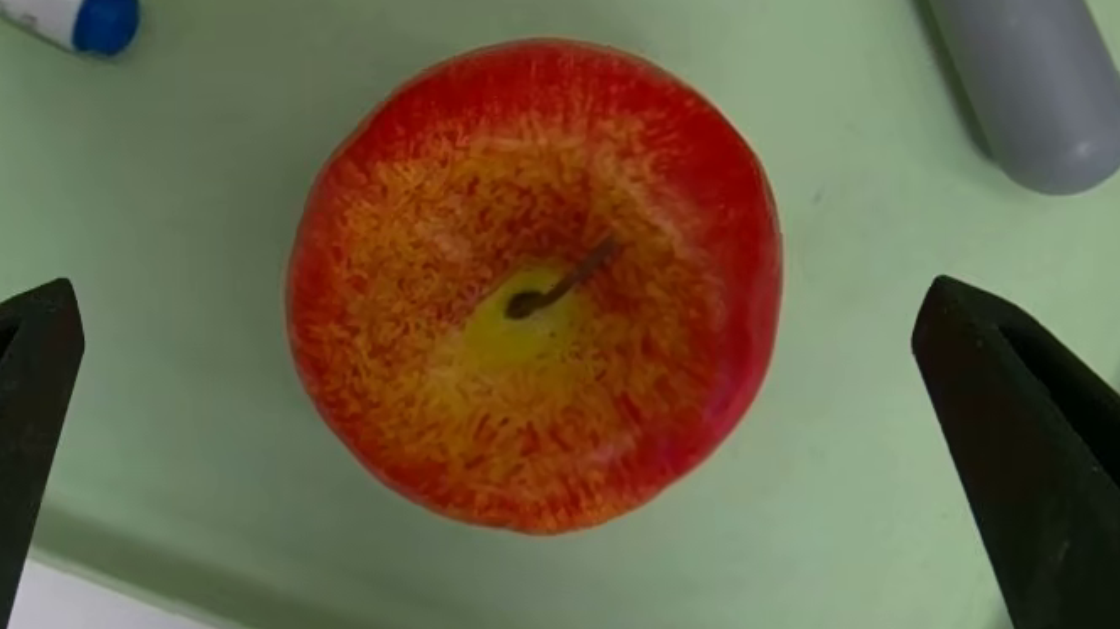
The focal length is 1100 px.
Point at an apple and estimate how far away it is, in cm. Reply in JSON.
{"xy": [537, 247], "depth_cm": 15.4}
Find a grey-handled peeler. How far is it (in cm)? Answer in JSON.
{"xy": [1017, 27], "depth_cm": 19.4}
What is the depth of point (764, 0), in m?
0.211
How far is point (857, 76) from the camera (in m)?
0.213
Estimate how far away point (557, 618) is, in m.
0.233
